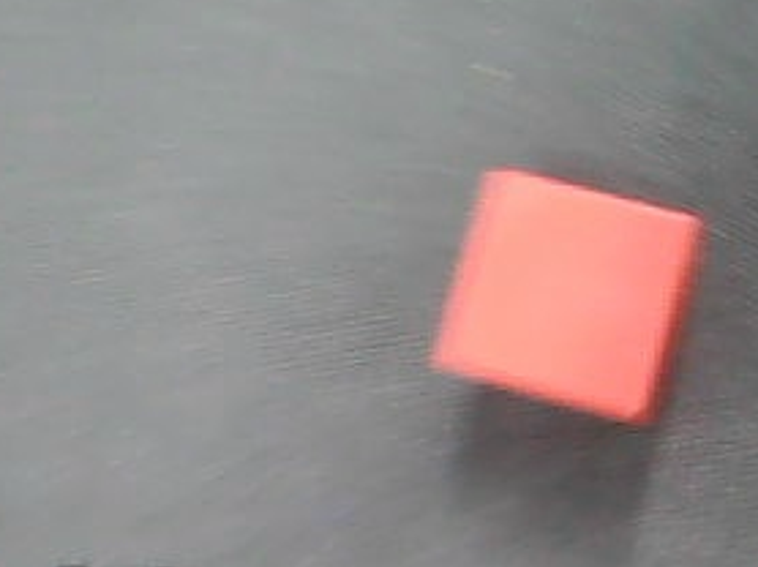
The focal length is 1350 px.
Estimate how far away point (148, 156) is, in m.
0.263
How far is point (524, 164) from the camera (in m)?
0.253
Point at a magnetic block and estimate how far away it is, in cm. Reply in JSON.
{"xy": [573, 276], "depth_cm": 21.5}
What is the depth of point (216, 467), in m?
0.253
